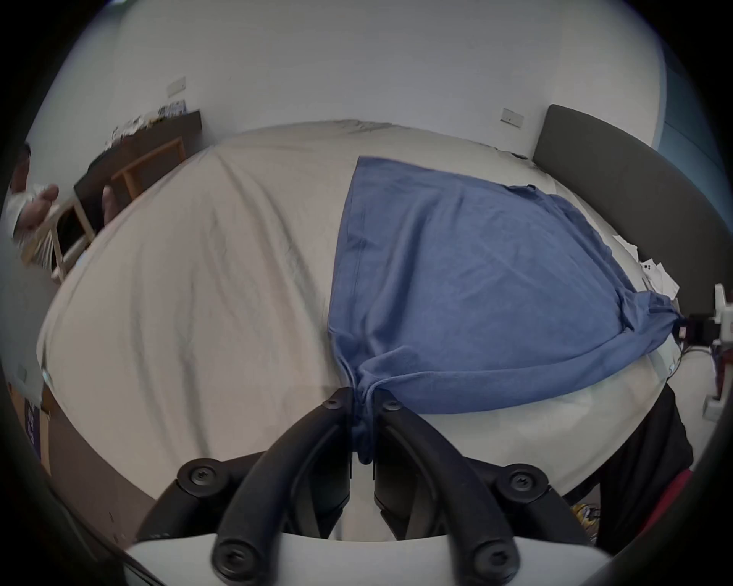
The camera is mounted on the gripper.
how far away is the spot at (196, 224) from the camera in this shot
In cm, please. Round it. It's 26 cm away.
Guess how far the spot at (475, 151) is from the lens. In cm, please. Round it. Roughly 77 cm.
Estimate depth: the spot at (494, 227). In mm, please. Its depth is about 293 mm.
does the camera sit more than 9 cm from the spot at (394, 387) Yes.
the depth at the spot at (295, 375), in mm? 144 mm or so.
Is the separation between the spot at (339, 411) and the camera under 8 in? Yes.
